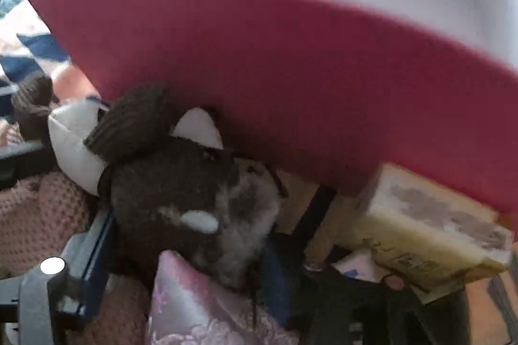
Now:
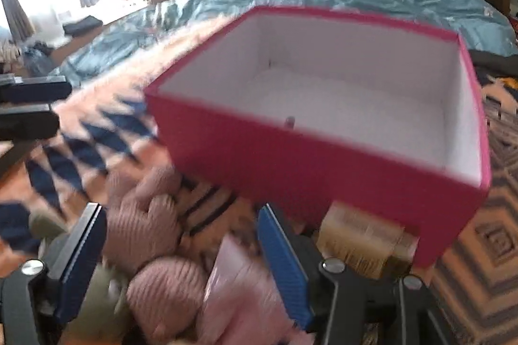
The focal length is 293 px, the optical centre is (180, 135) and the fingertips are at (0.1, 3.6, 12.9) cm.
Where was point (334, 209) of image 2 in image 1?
[387, 183]
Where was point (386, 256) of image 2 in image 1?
[474, 263]
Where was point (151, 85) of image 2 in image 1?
out of view
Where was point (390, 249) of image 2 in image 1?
[482, 254]
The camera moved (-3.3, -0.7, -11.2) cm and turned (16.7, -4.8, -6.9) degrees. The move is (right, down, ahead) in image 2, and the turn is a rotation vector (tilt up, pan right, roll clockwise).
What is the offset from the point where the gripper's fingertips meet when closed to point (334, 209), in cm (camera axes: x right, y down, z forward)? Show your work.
Match in image 1: (387, 183)
Lens distortion: noticeable, but triangulation still works here
Without the rotation = (387, 183) rotated by (-16.7, 4.8, 6.9) degrees = (440, 318)
Disparity in y = 318 - 209 = 109 px
Pixels from centre = 318 - 135 = 183 px
Depth = (focal length * move down - pixels from centre * move ahead) / disparity = (293 * (-0.7) - 183 * (-11.2)) / 109 = (-205.1 - (-2049.6)) / 109 = 1844.5 / 109 = 16.9 cm
Right of the camera ~ 10.1 cm
Down from the camera ~ 4.8 cm
Offset = (right, down, depth) - fingertips = (10.1, 4.8, 16.9) - (0.1, 3.6, 12.9) = (10.0, 1.2, 4.0) cm
Between the fingers? no
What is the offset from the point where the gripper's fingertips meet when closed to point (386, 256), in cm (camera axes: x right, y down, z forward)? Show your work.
Match in image 1: (474, 263)
Lens distortion: too large to triangulate
Depth by eye ~ 13.9 cm
Right of the camera ~ 13.0 cm
Down from the camera ~ 7.6 cm
Offset = (right, down, depth) - fingertips = (13.0, 7.6, 13.9) - (0.1, 3.6, 12.9) = (12.9, 4.0, 1.0) cm
Between the fingers? no
